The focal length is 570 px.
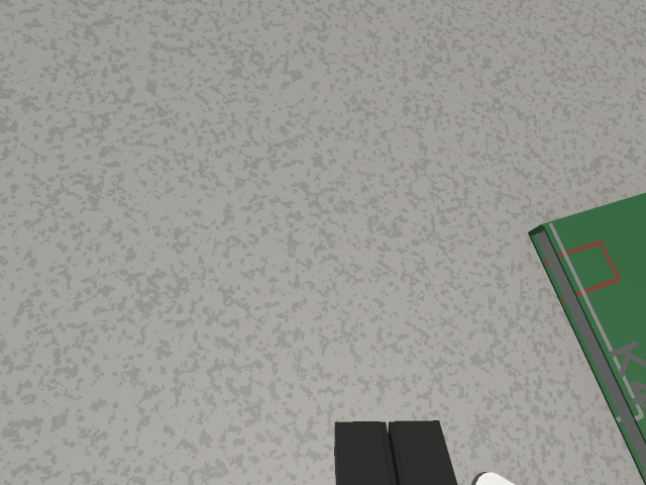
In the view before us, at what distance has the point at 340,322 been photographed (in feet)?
0.675

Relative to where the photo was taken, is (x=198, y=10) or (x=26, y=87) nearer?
(x=26, y=87)

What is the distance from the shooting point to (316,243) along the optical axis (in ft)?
0.701

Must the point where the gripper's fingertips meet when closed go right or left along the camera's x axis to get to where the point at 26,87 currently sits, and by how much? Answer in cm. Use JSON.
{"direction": "left", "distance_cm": 12.3}

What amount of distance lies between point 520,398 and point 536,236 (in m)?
0.067

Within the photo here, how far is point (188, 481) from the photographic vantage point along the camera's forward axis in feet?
0.579

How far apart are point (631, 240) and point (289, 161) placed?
0.475 feet

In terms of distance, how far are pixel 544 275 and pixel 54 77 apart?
204 millimetres

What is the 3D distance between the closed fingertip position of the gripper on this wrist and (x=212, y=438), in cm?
6.1

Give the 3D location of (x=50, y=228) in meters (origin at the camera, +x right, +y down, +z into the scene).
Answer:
(-0.091, -0.005, 0.192)

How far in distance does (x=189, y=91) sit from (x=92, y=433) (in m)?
0.127

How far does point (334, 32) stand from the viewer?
0.817ft

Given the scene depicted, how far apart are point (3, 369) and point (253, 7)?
6.61 inches

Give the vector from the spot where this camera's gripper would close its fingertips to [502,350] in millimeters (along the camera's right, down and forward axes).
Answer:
(51, -11, 66)

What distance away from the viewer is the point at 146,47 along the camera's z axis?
0.224 metres

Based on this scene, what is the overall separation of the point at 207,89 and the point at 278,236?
0.215 ft

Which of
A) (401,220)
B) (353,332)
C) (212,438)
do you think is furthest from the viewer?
(401,220)

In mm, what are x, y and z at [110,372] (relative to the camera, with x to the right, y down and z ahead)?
(-67, 41, 181)

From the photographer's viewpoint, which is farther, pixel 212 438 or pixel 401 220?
pixel 401 220

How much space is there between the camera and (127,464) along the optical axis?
17.4 cm

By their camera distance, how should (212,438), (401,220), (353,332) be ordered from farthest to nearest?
(401,220) > (353,332) > (212,438)

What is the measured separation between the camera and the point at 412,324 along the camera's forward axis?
212mm

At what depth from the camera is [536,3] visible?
0.287m

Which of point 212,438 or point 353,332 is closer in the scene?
point 212,438

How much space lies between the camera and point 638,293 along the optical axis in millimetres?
229

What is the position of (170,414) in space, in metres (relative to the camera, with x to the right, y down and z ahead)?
(-0.048, 0.054, 0.182)
